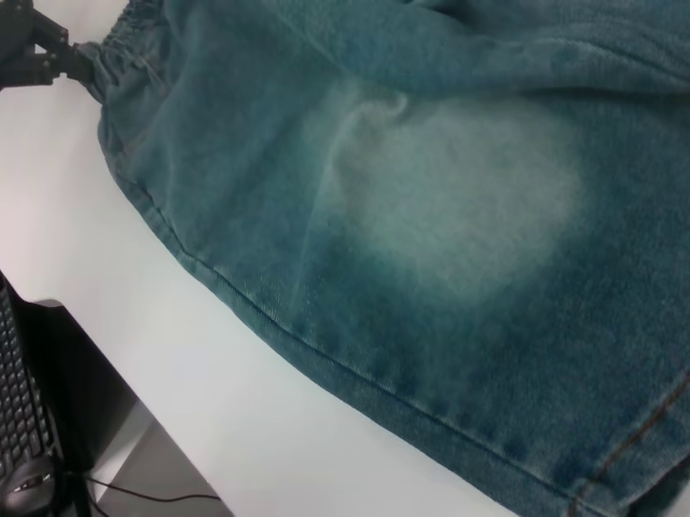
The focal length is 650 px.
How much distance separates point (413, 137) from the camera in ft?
1.078

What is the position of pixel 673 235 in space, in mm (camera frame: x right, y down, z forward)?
(119, -9, 243)

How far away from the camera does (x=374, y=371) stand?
0.298 m

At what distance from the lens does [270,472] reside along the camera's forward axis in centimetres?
32.3

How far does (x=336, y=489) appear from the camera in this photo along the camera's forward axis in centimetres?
29.7

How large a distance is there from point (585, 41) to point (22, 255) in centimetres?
46.9

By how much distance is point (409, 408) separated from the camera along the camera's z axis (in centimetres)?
28.3

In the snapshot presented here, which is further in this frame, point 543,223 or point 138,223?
point 138,223

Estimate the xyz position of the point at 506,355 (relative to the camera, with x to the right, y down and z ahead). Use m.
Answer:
(0.062, 0.039, 0.265)

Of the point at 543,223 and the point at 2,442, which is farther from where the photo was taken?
the point at 2,442

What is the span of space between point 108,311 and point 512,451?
0.304m

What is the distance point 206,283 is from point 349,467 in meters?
0.146

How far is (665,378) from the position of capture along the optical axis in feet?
0.753

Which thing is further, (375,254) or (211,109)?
(211,109)

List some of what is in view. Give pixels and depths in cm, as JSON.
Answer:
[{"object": "mouse", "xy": [31, 479], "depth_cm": 75.8}, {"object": "black keyboard", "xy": [16, 400], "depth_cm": 76.6}]

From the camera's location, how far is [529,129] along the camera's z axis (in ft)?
0.953

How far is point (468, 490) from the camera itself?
0.261 metres

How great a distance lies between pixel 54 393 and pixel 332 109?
0.578 metres
